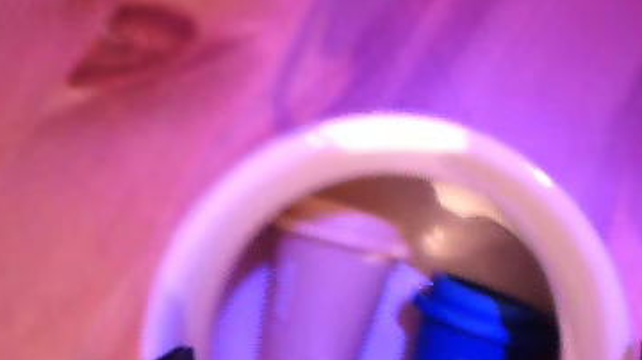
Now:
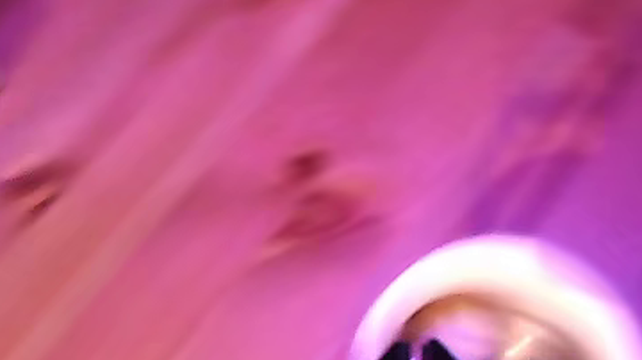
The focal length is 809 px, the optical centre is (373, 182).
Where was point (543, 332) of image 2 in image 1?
[470, 217]
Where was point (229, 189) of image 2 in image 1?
[0, 0]
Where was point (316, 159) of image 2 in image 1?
out of view
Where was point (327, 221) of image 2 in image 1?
[154, 48]
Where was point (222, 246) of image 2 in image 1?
out of view
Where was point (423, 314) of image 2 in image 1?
[281, 215]
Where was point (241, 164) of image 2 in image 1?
out of view
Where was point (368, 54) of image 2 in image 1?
out of view
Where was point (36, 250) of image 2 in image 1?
out of view
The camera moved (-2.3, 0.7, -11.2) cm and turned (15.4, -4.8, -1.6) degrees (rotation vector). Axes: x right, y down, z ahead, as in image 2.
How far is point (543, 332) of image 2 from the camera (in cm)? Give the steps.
Same point in image 1: (470, 217)
Lens distortion: small
Corrected for the turn = (470, 217) rotated by (-15.4, 4.8, 1.6) degrees = (542, 449)
Disparity in y = 449 − 332 = 117 px
Pixels from centre = 449 − 182 = 267 px
Depth = (focal length × move down − pixels from centre × move ahead) ÷ disparity = (809 × 0.7 − 267 × (-11.2)) ÷ 117 = (566.3 − (-2990.4)) ÷ 117 = 3556.7 ÷ 117 = 30.4 cm
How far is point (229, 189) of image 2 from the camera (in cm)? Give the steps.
Same point in image 1: (0, 0)
Lens distortion: small
Corrected for the turn = (0, 0) rotated by (-15.4, 4.8, 1.6) degrees = (89, 214)
Disparity in x = 89 − 229 = -140 px
Pixels from centre = 89 − 373 = -284 px
Depth = (focal length × move right − pixels from centre × move ahead) ÷ disparity = (809 × (-2.3) − (-284) × (-11.2)) ÷ (-140) = (-1860.7 − 3180.8) ÷ (-140) = -5041.5 ÷ (-140) = 36.0 cm
